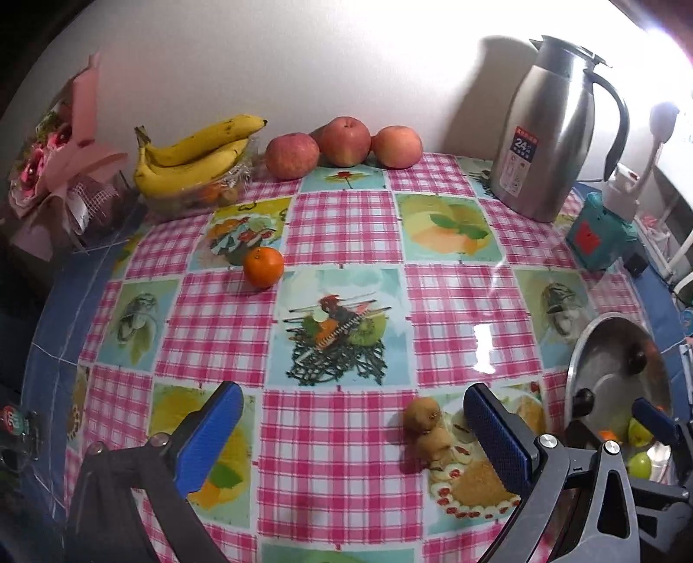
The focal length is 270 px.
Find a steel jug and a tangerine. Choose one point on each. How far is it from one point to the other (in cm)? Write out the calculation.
Steel jug: at (540, 176), depth ≈ 24.9 cm
Tangerine: at (263, 264), depth ≈ 23.0 cm
Gap in the image plane ≈ 34.7 cm
Depth gap = 24.9 − 23.0 = 1.9 cm
Total distance = √(gap in the image plane² + depth gap²) = √(34.7² + 1.9²) = 34.8 cm
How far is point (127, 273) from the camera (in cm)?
27.6
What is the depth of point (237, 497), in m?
0.15
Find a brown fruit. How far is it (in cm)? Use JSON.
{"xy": [422, 413], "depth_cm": 16.6}
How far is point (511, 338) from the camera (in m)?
0.21
